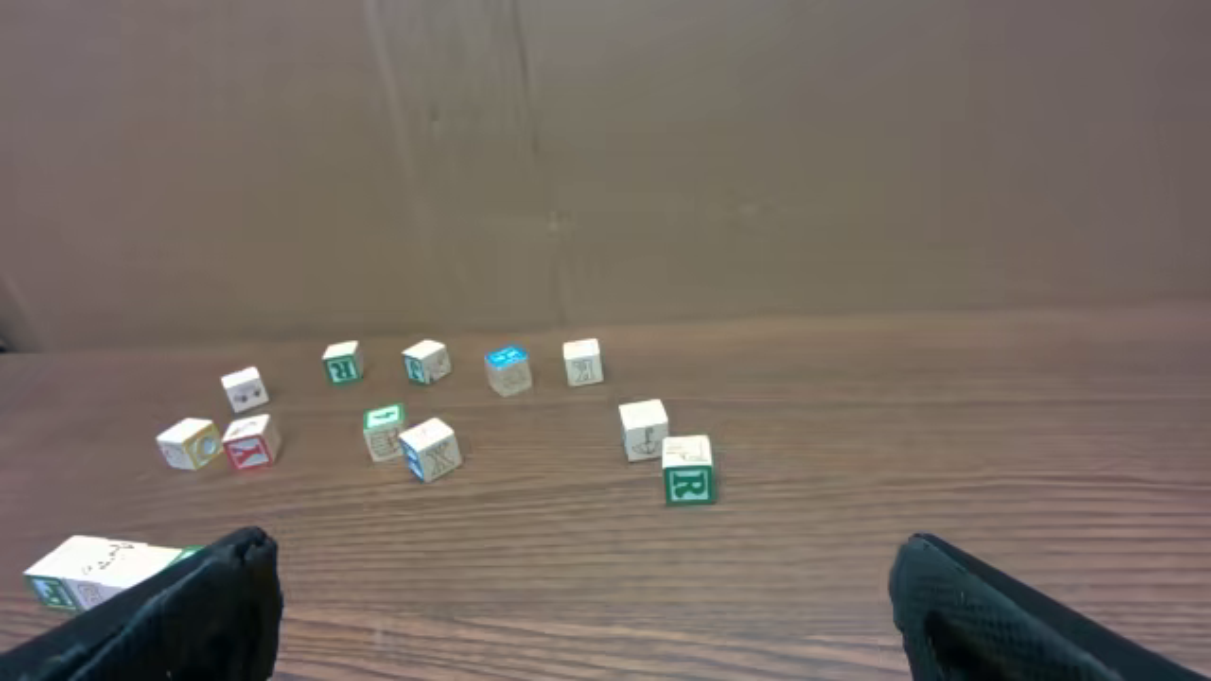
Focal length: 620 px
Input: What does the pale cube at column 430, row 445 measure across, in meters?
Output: 0.035m
